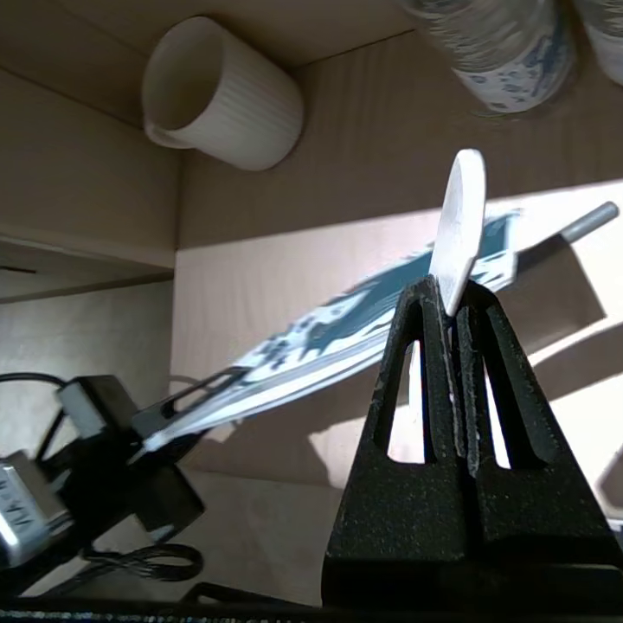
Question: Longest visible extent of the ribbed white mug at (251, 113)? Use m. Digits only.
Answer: 0.136

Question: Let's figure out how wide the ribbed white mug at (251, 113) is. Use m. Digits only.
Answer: 0.096

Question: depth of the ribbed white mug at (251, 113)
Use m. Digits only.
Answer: 0.456

